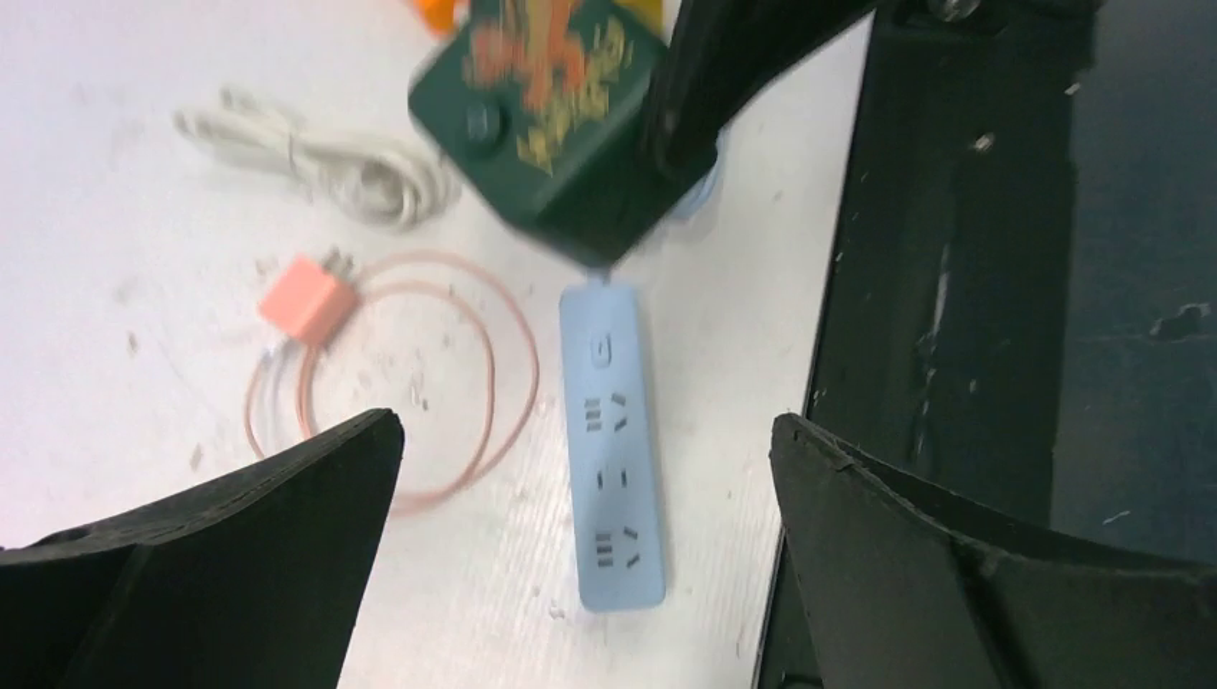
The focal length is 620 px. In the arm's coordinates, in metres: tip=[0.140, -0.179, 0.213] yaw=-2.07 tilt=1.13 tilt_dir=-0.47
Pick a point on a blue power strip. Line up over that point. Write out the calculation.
Blue power strip: pixel (614, 487)
Where the gripper would land: (615, 470)
Offset right in the image ~ 0.000 m
Offset up in the image ~ -0.008 m
Image right, in the arm's axes = (cos(yaw), sin(yaw)) = (cos(-2.07), sin(-2.07)) = (-0.479, -0.878)
Image up, in the arm's axes = (-sin(yaw), cos(yaw)) = (0.878, -0.479)
Move = offset right * image right + offset up * image up = 0.000 * (-0.479, -0.878) + (-0.008) * (0.878, -0.479) = (-0.007, 0.004) m
New position = tip + move = (0.140, -0.179) + (-0.007, 0.004) = (0.133, -0.175) m
Length of the move = sqrt((-0.007)**2 + 0.004**2) = 0.008 m
Lined up before the move (within 0.02 m)? 0.008 < 0.02, so yes
